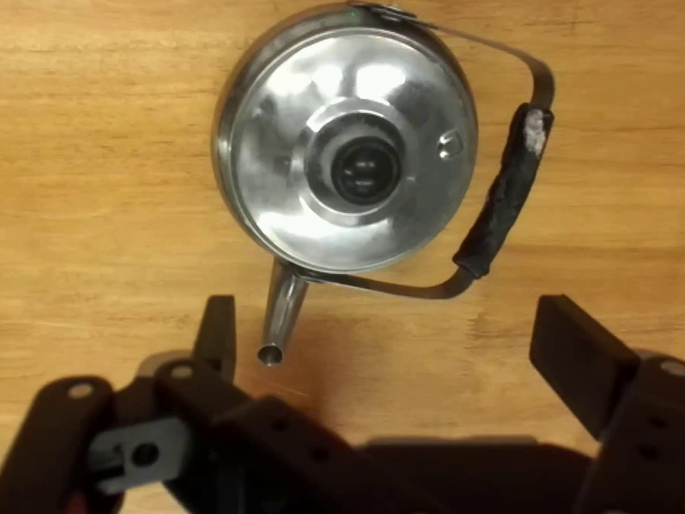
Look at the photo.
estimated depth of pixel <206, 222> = 0.298 meters.
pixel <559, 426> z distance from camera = 0.382 meters.
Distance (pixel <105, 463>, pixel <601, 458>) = 0.084 meters.
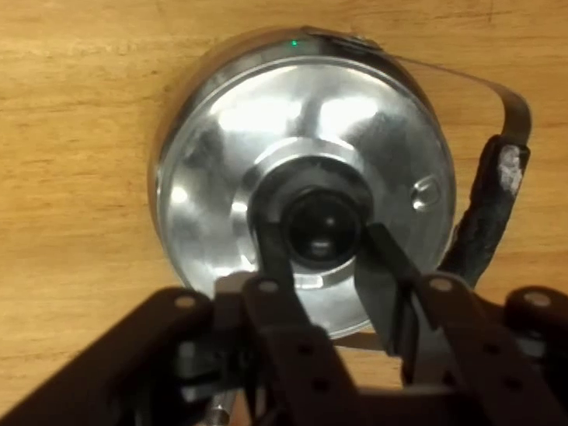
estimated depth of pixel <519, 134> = 0.216 meters.
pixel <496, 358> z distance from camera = 0.099 meters.
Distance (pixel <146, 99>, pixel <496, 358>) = 0.190 meters.
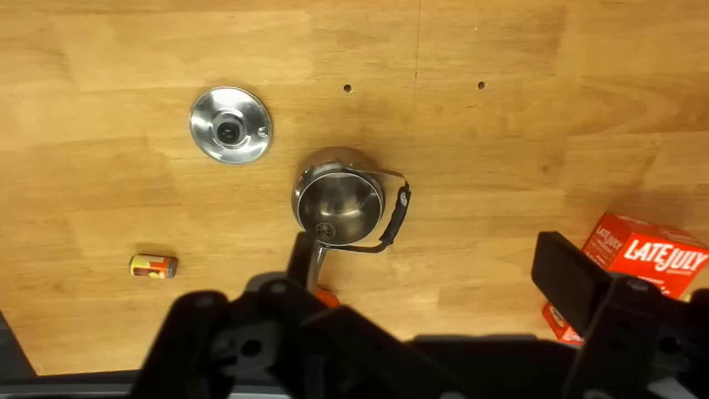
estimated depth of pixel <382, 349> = 0.083 meters.
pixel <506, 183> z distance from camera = 0.548 meters.
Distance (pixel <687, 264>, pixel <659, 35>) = 0.300 meters.
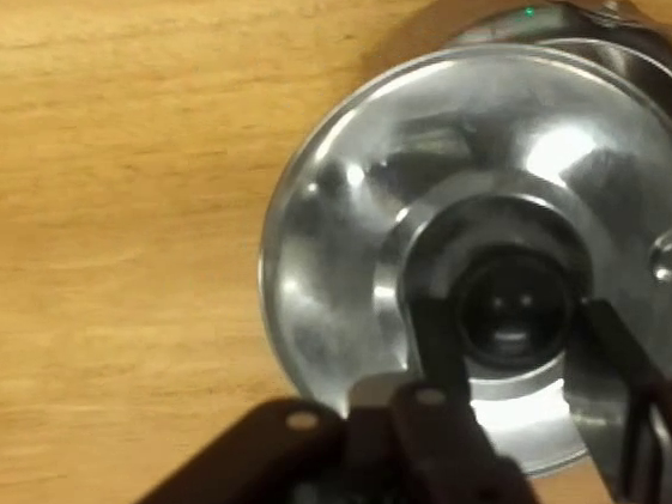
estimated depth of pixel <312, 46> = 0.304 meters.
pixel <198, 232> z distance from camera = 0.335 meters.
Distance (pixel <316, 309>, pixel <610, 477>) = 0.068 meters.
